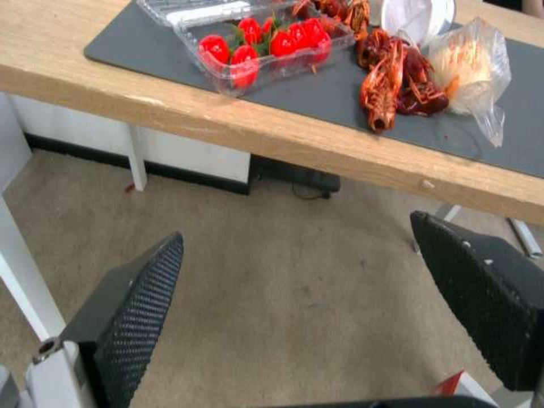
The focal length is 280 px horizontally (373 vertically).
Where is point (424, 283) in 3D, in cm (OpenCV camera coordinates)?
(61.0, 22.4, 111.0)

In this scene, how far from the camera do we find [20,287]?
0.544 m

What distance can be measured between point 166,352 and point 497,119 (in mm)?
831

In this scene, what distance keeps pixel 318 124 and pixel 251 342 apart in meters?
0.699

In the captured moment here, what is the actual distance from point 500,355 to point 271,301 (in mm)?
888

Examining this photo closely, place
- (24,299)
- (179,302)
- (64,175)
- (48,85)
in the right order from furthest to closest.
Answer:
(64,175)
(179,302)
(24,299)
(48,85)

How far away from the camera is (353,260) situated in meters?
1.099

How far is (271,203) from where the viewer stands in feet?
3.858

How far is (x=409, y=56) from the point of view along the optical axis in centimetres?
34.3

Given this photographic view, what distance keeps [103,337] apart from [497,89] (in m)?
0.406

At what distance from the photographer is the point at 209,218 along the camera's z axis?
1.070 metres

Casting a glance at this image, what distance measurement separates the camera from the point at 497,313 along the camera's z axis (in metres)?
0.076

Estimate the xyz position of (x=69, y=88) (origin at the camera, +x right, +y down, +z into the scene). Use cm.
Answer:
(-17.6, -7.9, 23.5)

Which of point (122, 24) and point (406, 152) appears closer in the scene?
point (406, 152)

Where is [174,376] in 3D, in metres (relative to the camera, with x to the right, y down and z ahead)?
(-0.273, 0.348, 0.759)

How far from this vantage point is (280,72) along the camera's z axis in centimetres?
28.3

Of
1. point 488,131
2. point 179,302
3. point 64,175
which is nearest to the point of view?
point 488,131

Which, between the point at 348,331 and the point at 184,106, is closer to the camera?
the point at 184,106

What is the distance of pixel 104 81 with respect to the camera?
0.790 feet

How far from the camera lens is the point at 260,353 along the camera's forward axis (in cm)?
83.8

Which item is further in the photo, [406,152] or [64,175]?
[64,175]

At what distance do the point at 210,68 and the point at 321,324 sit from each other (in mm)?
811

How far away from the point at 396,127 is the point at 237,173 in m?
0.885
